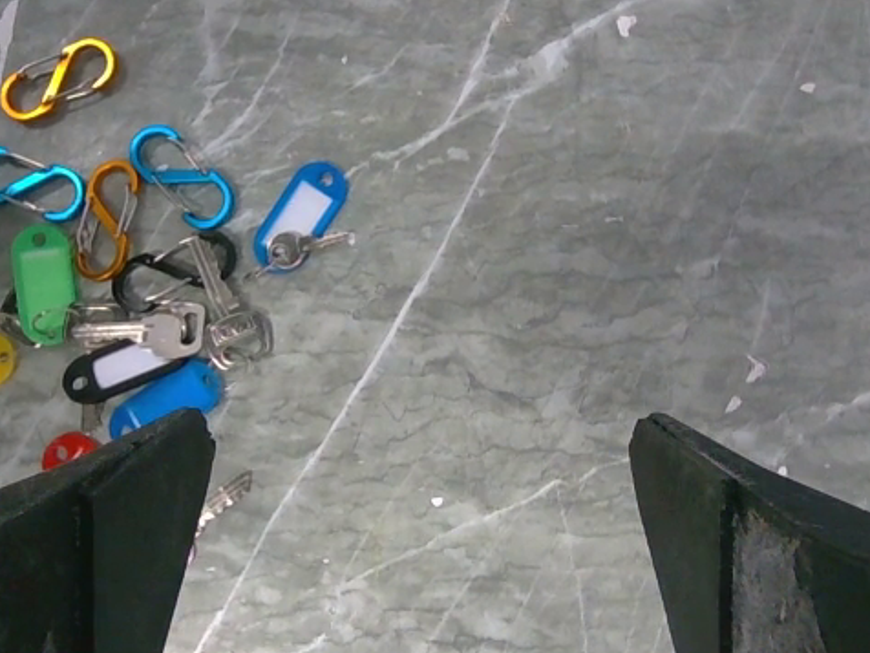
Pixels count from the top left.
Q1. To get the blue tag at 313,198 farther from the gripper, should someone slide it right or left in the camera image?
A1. Left.

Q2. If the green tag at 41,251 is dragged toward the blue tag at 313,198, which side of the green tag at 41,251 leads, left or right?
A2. Right.

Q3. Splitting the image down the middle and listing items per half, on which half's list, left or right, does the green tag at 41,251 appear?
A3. Left.

